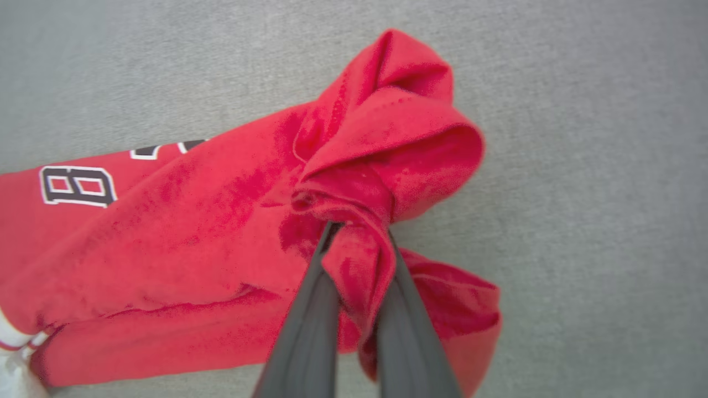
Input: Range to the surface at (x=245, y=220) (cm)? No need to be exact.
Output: 14 cm or so.
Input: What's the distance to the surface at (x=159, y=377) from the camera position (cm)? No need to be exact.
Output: About 15 cm.
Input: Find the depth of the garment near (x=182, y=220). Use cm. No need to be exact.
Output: Roughly 14 cm from the viewpoint.
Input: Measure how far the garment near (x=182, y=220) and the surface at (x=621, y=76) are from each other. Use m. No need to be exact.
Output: About 0.24 m.
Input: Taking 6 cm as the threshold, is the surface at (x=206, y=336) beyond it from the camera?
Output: yep
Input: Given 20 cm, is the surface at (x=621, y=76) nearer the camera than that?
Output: yep
